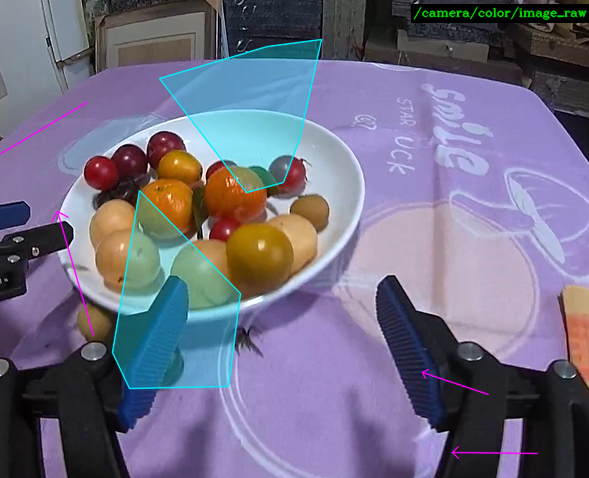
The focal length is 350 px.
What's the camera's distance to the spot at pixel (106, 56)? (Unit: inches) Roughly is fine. about 49 inches
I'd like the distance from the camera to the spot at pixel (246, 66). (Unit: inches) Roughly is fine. about 23 inches
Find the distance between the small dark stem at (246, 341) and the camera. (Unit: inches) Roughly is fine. about 8 inches
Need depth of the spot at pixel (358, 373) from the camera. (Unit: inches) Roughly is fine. about 8 inches
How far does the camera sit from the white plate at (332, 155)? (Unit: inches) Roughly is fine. about 12 inches
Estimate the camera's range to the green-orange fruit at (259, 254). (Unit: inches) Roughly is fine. about 7 inches
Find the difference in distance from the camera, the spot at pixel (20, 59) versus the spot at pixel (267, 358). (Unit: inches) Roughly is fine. about 29 inches
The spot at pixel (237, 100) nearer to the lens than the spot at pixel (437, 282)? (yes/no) no
